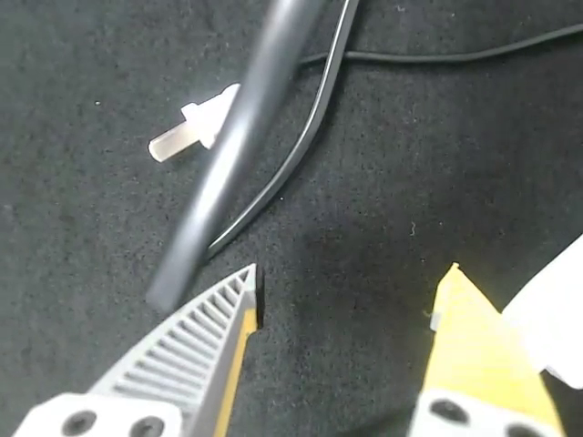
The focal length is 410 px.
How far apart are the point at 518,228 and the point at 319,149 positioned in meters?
0.07

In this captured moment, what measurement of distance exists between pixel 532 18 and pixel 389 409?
143 millimetres

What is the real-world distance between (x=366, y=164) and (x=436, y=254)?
0.04 metres

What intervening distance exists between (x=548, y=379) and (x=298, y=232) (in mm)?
100

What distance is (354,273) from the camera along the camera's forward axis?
14.6 centimetres

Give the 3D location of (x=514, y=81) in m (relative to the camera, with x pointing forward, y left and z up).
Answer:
(0.140, -0.078, 0.045)

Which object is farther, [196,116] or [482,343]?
[196,116]

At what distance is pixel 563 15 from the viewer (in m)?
0.14

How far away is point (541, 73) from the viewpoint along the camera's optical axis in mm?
140

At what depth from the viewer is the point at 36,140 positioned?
15.3cm

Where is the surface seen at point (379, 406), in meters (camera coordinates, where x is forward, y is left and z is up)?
(0.147, -0.034, -0.068)

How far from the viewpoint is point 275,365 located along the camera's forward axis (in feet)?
0.49

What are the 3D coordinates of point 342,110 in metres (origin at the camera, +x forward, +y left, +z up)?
(0.144, -0.021, 0.036)

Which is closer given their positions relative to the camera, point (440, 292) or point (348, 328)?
point (440, 292)

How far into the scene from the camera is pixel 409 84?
0.468 ft

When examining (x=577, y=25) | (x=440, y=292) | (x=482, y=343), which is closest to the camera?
(x=482, y=343)

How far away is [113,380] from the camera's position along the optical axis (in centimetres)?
8.2

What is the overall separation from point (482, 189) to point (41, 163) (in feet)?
0.52

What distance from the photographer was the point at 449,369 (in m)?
0.09

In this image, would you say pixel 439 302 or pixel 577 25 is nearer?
pixel 439 302

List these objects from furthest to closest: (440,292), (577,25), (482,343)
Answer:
(577,25), (440,292), (482,343)

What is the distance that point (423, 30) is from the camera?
0.14 meters
